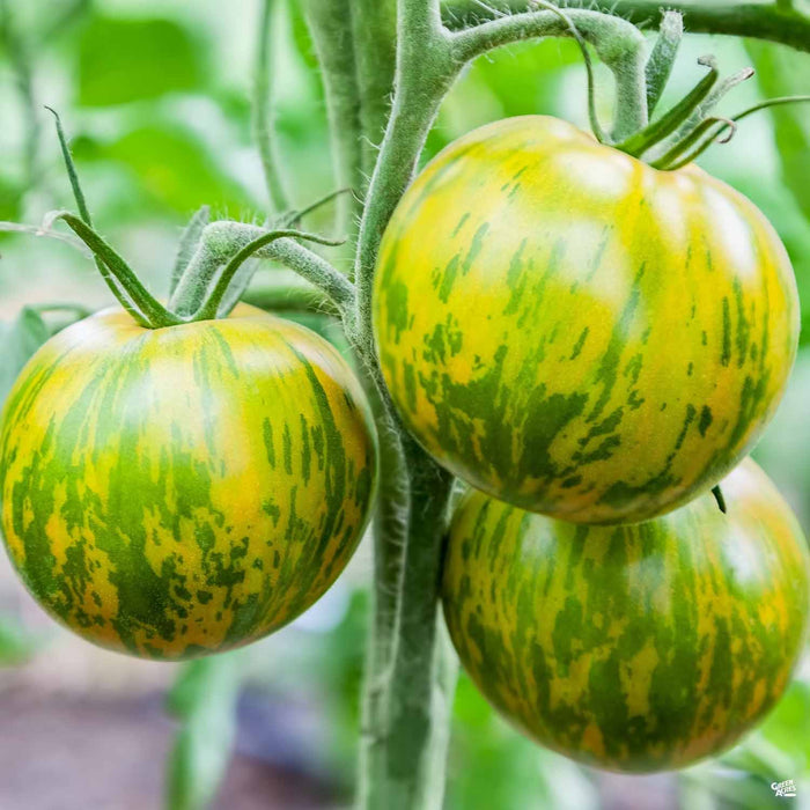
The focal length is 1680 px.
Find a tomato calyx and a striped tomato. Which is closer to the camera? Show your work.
Tomato calyx: at (200, 259), depth: about 26.4 cm
Striped tomato: at (582, 321), depth: about 22.5 cm
Comparison: 22.5 < 26.4
Answer: striped tomato
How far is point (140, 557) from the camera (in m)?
0.253
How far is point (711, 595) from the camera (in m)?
0.281
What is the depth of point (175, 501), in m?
0.249
